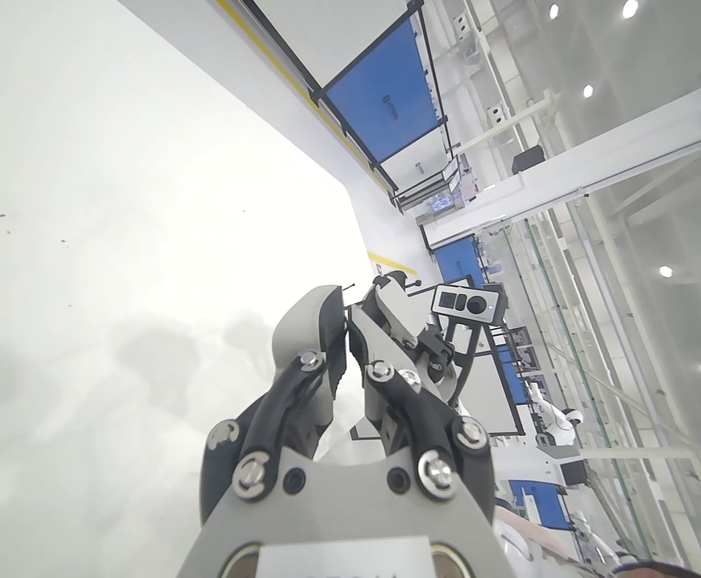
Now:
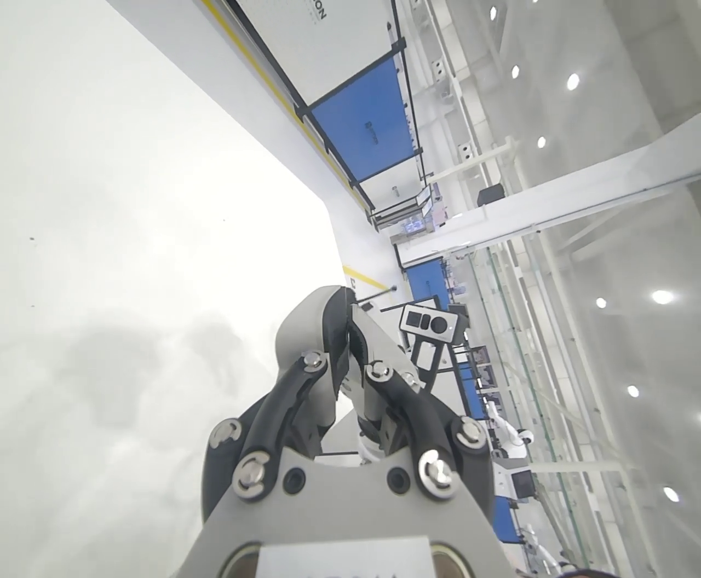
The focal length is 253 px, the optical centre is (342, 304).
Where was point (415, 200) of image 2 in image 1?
[441, 175]
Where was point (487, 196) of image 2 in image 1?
[523, 162]
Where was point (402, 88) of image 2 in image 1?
[421, 53]
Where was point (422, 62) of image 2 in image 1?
[442, 20]
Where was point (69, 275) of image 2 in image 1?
[105, 278]
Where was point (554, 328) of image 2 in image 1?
[605, 302]
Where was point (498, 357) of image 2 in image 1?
[540, 337]
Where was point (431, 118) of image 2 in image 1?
[455, 82]
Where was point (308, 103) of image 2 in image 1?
[322, 85]
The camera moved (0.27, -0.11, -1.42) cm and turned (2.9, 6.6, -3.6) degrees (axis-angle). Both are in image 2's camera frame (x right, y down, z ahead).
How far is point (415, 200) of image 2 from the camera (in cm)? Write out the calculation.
Same point in image 1: (441, 175)
Lens distortion: small
Corrected for the turn = (441, 175) rotated by (-2.9, -6.6, 3.6) degrees = (414, 200)
Shift in x = 414 - 415 = -1 px, too small to triangulate
Estimated depth ≈ 330.9 cm
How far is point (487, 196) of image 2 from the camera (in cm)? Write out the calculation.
Same point in image 1: (523, 162)
Lens distortion: small
Corrected for the turn = (523, 162) rotated by (-2.9, -6.6, 3.6) degrees = (486, 197)
Shift in x = 486 - 487 = -1 px, too small to triangulate
Estimated depth ≈ 292.4 cm
